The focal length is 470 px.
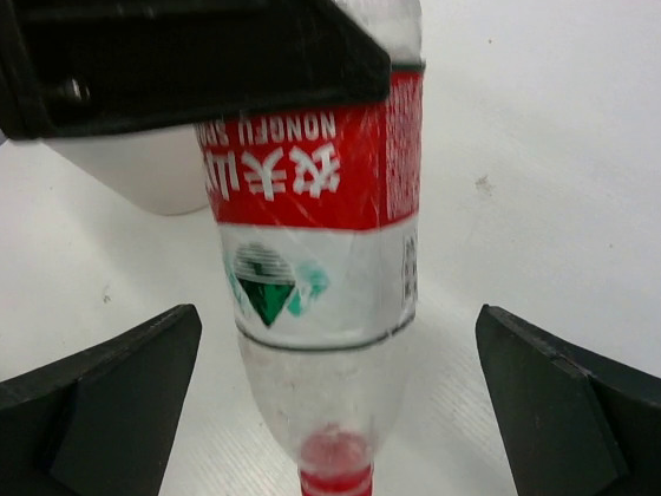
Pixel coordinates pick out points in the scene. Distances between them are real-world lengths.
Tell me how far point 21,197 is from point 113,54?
1.670 feet

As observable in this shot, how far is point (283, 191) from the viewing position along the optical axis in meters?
0.13

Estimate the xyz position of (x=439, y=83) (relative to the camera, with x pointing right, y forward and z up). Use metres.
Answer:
(0.105, 0.446, 0.158)

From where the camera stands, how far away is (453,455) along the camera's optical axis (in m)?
0.31

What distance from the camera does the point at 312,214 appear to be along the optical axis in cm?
13.1

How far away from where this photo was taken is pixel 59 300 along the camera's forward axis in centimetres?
44.4

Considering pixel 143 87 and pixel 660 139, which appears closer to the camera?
pixel 143 87

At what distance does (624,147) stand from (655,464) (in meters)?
0.39

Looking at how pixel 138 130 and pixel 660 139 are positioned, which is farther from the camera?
pixel 660 139

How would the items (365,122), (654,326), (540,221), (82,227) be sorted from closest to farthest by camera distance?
(365,122)
(654,326)
(540,221)
(82,227)

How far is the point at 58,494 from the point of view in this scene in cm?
7.7

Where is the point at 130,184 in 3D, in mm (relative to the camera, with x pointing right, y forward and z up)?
(-175, 406, 55)

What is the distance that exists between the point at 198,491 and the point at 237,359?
0.10 meters

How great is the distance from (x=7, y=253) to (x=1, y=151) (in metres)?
0.15

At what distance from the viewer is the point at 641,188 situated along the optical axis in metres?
0.36

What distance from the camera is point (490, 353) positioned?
13.3 centimetres

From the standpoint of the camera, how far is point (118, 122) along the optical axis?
10.4cm

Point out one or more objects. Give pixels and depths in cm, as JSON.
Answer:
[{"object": "bottle", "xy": [315, 263], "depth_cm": 13.7}, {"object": "white rounded wall", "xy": [156, 175], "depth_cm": 40.0}]
